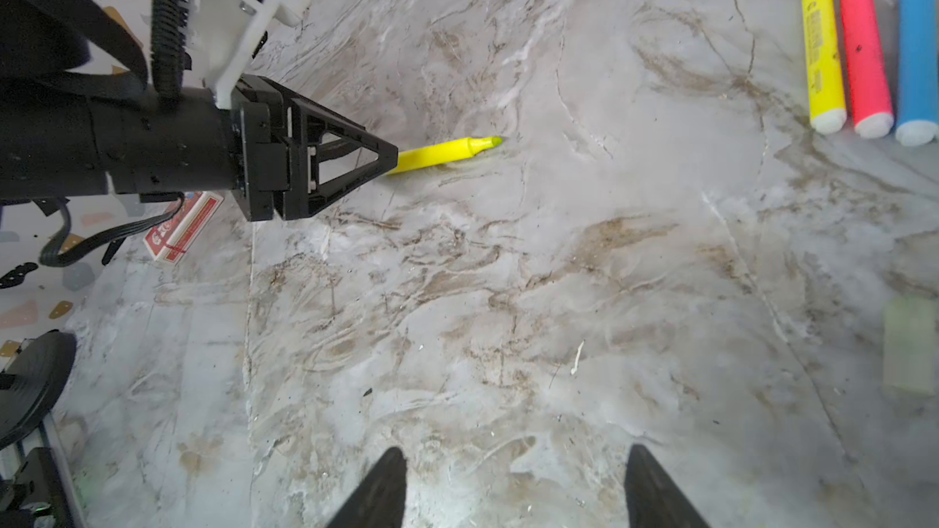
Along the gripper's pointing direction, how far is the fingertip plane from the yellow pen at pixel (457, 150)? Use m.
Roughly 0.248 m ahead of the tips.
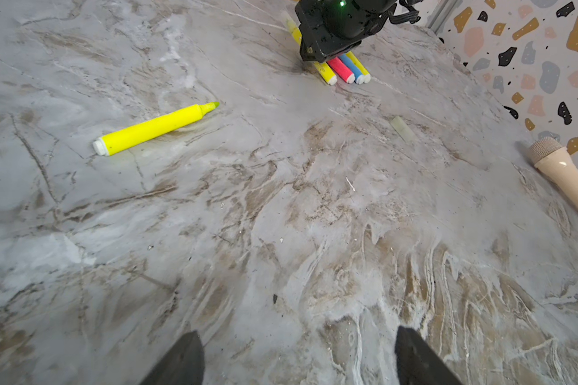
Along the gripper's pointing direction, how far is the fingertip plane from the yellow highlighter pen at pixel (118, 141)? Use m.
Roughly 0.176 m ahead of the tips.
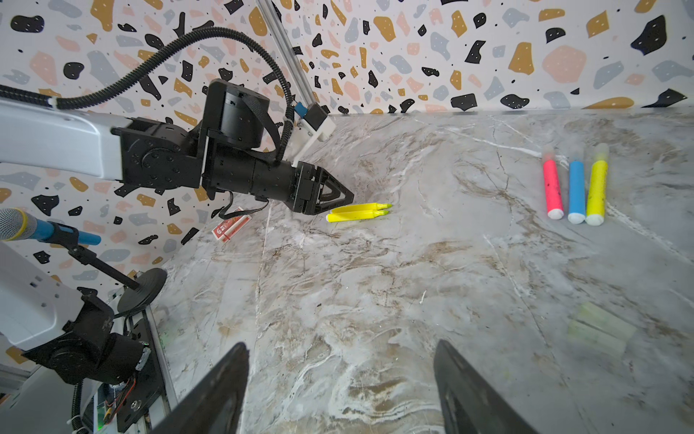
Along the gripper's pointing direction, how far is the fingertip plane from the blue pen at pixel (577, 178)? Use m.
Roughly 0.238 m ahead of the tips.
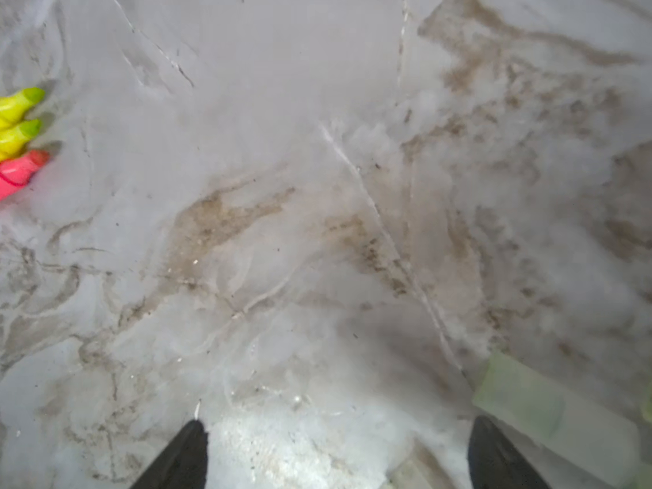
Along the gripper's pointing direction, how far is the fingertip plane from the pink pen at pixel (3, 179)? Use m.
Roughly 0.114 m ahead of the tips.
